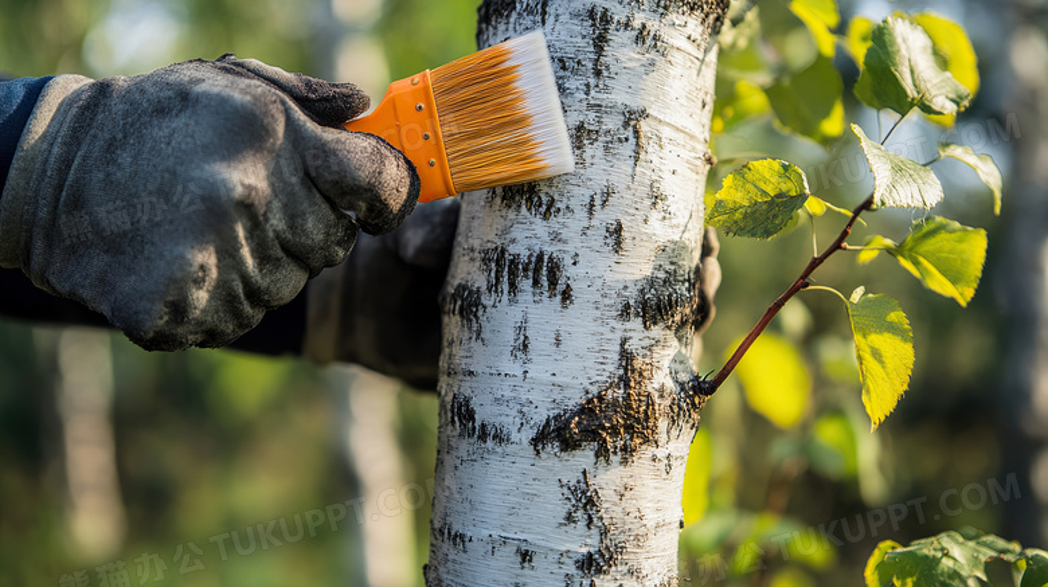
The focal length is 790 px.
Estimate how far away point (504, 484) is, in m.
0.385
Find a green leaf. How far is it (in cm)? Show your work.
Location: (880, 351)
Edge pixels: (875, 294), (883, 421)
Span in the image = √((883 − 875)² + (421 − 294)²) = 127 px
Real span ≈ 6.2 cm
Distance = focal length × real span / span in the image = 790 × 6.2 / 127 = 38.6 cm
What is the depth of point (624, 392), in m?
0.382
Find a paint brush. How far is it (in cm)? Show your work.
Location: (477, 120)
Edge pixels: (348, 128), (558, 106)
Span in the image = √((558 − 348)² + (128 − 106)²) = 211 px
Real span ≈ 10.5 cm
Distance = focal length × real span / span in the image = 790 × 10.5 / 211 = 39.3 cm
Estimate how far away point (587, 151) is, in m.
0.391
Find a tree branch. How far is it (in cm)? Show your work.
Location: (786, 298)
Edge pixels: (706, 392), (872, 196)
Span in the image = √((872 − 706)² + (392 − 196)²) = 257 px
Real span ≈ 13.2 cm
Distance = focal length × real span / span in the image = 790 × 13.2 / 257 = 40.6 cm
